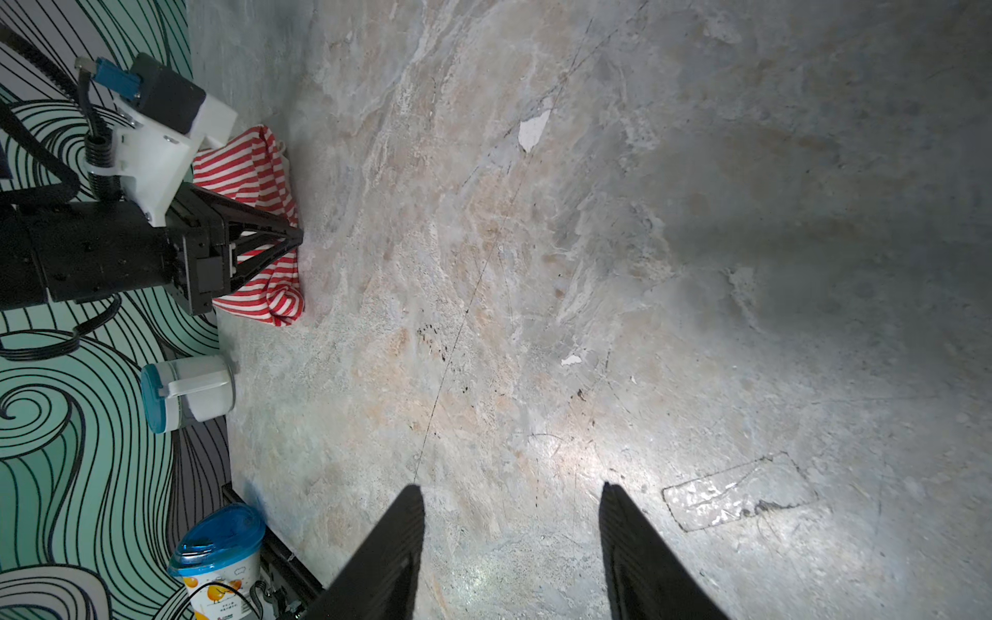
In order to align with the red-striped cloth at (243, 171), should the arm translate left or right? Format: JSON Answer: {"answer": "left"}
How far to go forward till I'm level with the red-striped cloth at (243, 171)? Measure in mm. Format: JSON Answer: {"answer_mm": 296}
